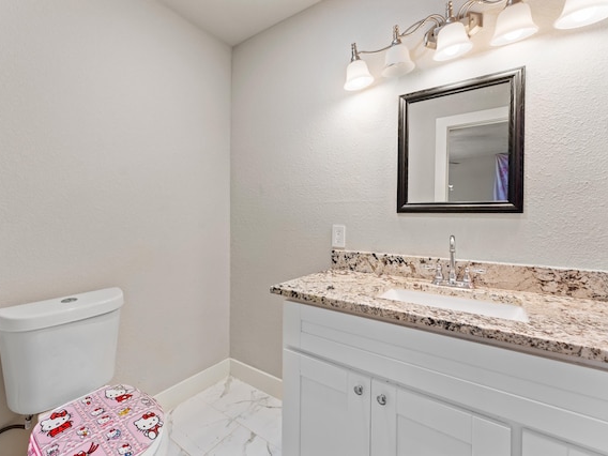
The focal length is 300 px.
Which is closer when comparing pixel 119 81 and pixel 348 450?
pixel 348 450

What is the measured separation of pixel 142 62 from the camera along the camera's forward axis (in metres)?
1.59

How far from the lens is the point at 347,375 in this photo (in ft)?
3.41

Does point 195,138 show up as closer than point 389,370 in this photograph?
No

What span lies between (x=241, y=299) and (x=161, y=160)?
1.05 meters

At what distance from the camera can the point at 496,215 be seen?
1266 millimetres

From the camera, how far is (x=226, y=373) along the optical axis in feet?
6.91

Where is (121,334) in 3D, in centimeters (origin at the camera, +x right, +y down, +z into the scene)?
(-97, 56, 152)

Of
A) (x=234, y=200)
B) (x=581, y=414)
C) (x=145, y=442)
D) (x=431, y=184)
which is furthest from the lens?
(x=234, y=200)

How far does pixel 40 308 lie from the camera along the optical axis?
111cm

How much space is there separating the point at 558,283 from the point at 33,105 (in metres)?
2.22

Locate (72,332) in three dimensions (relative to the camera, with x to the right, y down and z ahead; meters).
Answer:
(-0.92, 0.41, 1.14)

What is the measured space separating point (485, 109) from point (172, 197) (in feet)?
5.42

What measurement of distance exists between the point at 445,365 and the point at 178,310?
151 cm

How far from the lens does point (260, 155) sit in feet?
6.42

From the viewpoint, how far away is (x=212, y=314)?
6.63 ft

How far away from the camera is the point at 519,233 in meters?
1.22

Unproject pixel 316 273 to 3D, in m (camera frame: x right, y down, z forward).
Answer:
(0.06, 0.25, 1.67)

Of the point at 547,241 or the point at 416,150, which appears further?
the point at 416,150

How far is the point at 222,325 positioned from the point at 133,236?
90 centimetres

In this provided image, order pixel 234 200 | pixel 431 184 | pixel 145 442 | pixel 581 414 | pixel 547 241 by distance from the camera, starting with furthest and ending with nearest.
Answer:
pixel 234 200, pixel 431 184, pixel 547 241, pixel 145 442, pixel 581 414

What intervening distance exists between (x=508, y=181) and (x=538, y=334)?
70 centimetres

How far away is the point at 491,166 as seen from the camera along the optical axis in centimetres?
127
